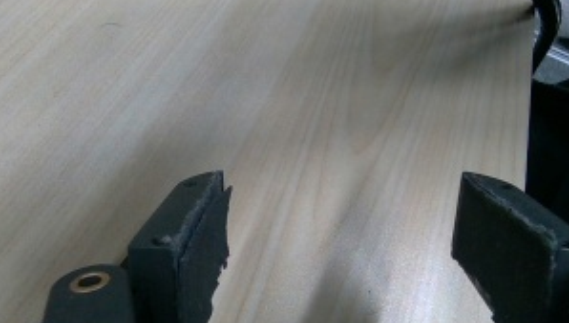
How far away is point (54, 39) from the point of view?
0.510 ft

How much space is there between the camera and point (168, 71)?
0.514ft

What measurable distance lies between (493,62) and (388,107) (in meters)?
0.067

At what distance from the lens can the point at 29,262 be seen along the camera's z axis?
11.7 centimetres

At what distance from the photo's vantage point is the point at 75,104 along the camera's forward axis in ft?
0.471

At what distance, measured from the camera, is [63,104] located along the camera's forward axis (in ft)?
0.468

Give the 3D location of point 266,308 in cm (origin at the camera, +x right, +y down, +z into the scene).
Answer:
(-0.5, 4.3, 12.0)

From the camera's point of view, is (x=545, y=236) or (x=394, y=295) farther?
(x=394, y=295)

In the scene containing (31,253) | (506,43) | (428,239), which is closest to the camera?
(31,253)

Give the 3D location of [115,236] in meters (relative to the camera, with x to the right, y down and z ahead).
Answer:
(-0.050, 0.022, 0.124)

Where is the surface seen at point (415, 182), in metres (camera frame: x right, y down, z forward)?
(0.048, 0.008, 0.151)

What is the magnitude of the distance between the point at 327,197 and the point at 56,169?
86mm

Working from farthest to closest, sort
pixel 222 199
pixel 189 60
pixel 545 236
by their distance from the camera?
pixel 189 60 > pixel 222 199 > pixel 545 236

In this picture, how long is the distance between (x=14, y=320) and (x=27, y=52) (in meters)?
0.091

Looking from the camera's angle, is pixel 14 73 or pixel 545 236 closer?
pixel 545 236

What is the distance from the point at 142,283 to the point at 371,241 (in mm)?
86

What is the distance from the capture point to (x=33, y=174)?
0.424 ft

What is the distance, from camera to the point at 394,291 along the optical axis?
5.07 inches

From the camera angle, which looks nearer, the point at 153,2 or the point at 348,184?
the point at 348,184

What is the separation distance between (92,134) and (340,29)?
4.33 inches

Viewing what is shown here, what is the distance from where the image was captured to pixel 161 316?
69 millimetres

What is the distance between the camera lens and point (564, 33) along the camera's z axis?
122.0cm

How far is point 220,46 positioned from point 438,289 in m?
0.120
